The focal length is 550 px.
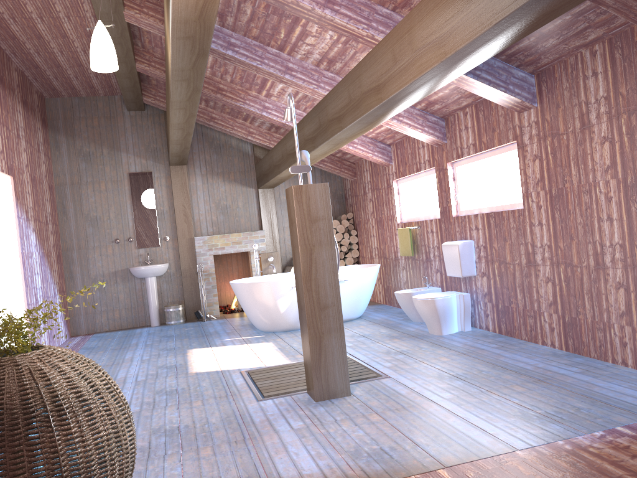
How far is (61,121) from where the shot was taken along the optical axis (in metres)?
8.41

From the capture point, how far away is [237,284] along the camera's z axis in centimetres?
661

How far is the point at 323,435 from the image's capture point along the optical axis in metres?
3.10

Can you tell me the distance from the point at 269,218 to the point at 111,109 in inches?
118

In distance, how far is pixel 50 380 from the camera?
2.24 metres

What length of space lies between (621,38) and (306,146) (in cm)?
309

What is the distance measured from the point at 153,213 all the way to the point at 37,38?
10.5ft

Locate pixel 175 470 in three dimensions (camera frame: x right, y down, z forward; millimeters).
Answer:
(-737, 1191, 2835)

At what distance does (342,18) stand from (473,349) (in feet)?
9.54

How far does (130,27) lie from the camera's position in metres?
6.07

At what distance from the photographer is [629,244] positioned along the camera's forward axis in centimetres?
365

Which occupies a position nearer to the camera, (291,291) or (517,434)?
(517,434)

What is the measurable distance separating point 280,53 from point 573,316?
3.58m

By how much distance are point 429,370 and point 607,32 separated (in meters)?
2.64

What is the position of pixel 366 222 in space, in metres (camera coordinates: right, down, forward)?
(0.75, -0.26, 8.64)

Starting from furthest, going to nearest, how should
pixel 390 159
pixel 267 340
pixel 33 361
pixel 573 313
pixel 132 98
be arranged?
pixel 132 98 → pixel 390 159 → pixel 267 340 → pixel 573 313 → pixel 33 361

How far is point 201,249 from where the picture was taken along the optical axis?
28.6 ft

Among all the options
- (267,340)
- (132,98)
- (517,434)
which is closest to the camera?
(517,434)

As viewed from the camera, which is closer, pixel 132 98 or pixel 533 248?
pixel 533 248

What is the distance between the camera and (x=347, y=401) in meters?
3.68

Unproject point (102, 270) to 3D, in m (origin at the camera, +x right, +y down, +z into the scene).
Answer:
(-3.34, 0.49, 8.52)

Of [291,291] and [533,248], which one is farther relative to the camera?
[291,291]

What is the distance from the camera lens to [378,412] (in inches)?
133
